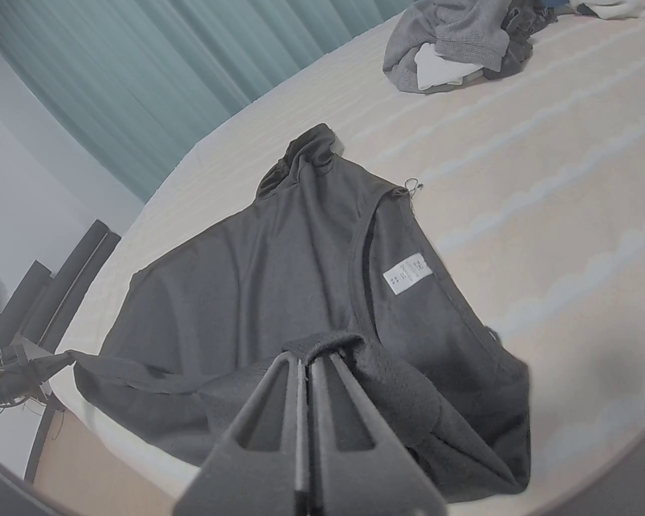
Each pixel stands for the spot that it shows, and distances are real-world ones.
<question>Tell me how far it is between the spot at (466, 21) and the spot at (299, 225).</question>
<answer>34.5 cm</answer>
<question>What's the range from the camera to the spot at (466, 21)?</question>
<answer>22.7 cm</answer>
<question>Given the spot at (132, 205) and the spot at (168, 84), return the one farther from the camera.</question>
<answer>the spot at (132, 205)</answer>
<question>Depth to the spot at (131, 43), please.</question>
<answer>107.0 cm</answer>
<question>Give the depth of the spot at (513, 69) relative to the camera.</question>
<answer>24.1 cm</answer>
